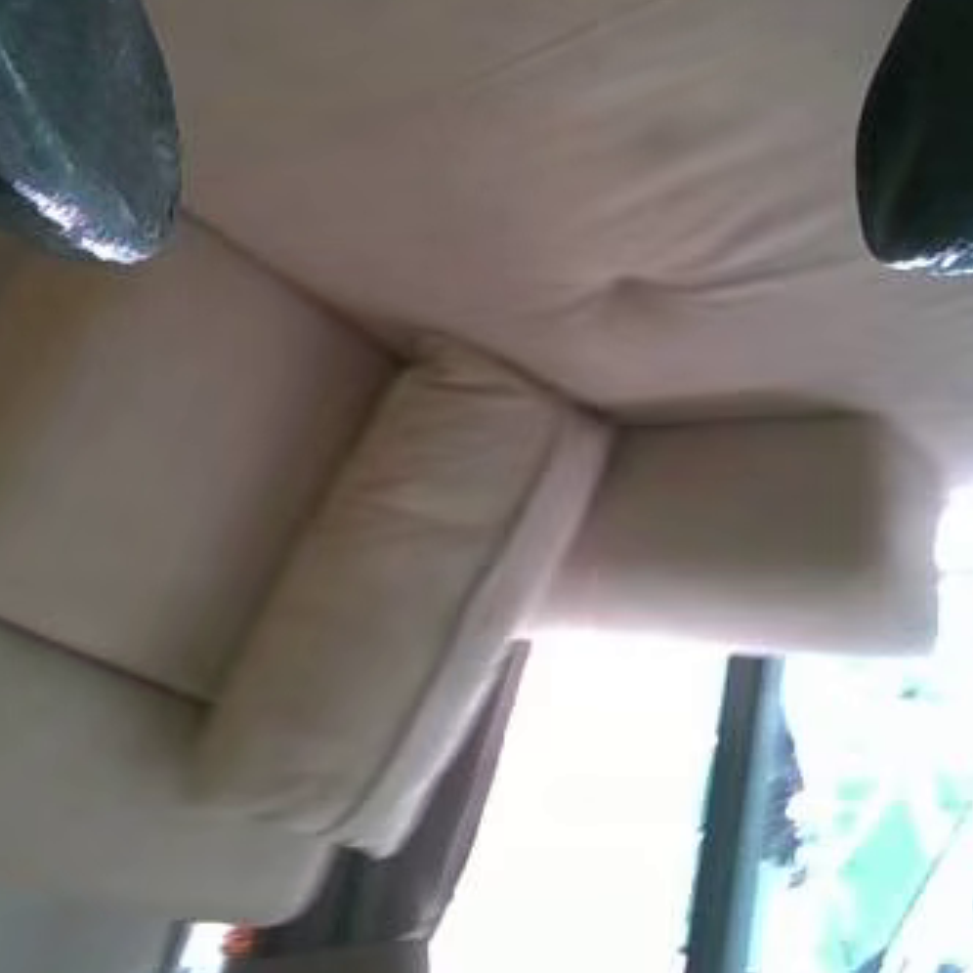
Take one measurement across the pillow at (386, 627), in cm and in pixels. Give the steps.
Actual size ≈ 44.9 cm
Opposite edges: (278, 821), (524, 381)
Apparent size = √((524 − 278)² + (821 − 381)²) = 504 px
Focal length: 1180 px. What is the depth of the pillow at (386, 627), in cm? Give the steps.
Distance from the camera = focal length × actual size / apparent size = 1180 × 44.9 / 504 = 105.1 cm
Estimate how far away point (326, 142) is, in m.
0.876
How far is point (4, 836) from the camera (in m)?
0.958
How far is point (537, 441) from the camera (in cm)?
108.1
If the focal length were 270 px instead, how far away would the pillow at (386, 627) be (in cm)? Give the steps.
Distance from the camera = focal length × actual size / apparent size = 270 × 44.9 / 504 = 24.1 cm
